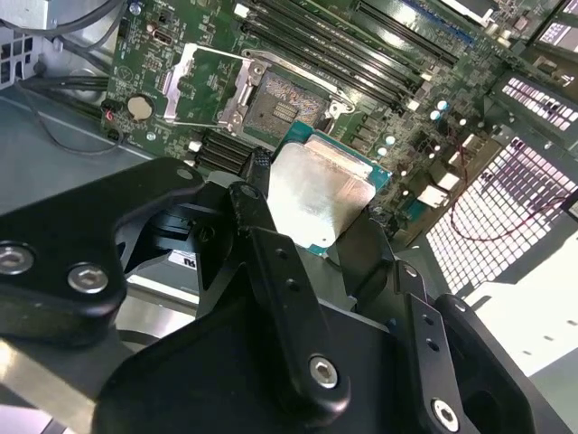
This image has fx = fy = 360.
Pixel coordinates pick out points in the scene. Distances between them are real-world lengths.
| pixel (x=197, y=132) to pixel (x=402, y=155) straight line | 19 cm |
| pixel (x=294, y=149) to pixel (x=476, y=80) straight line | 23 cm |
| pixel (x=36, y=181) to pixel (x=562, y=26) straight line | 38 cm |
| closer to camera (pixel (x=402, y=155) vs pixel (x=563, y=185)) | Pixel (x=563, y=185) |
